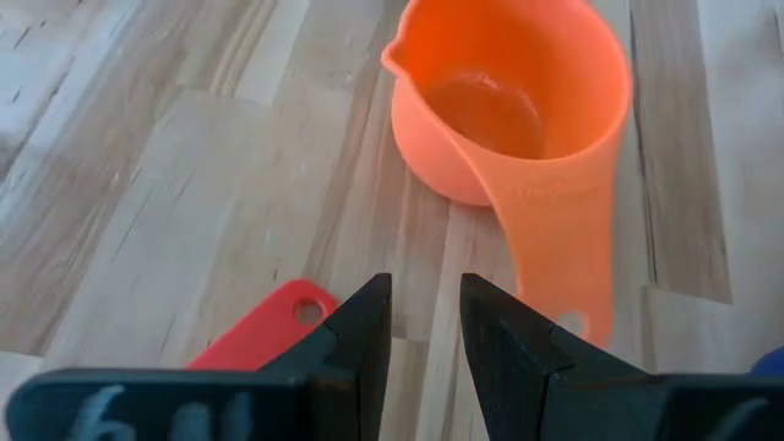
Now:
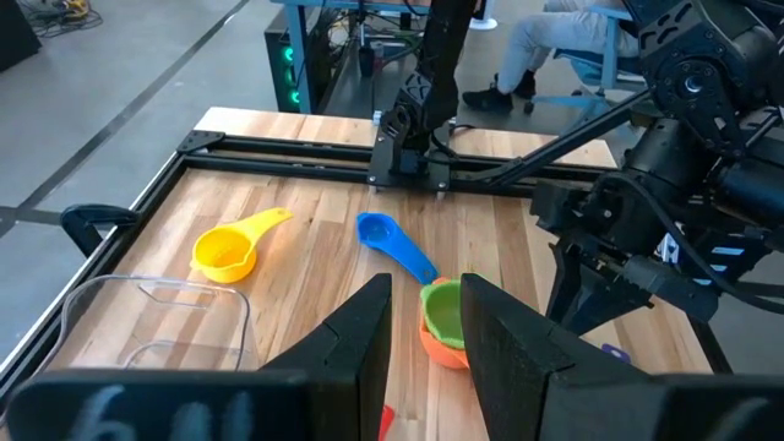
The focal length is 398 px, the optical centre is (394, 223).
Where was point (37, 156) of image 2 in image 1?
out of view
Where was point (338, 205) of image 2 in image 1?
out of view
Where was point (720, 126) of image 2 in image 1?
moved
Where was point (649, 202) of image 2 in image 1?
moved
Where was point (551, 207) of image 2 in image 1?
moved
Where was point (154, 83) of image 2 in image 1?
out of view
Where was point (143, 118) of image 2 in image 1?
out of view
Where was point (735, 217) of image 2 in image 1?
moved
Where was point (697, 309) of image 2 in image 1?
moved
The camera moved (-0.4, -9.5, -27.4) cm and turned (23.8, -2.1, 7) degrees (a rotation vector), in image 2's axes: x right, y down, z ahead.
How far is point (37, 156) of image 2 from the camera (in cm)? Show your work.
Match in image 1: out of view, so can't triangulate
Estimated depth ≈ 207.0 cm
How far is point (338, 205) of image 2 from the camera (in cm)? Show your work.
Match in image 1: out of view, so can't triangulate
Estimated depth ≈ 61.0 cm
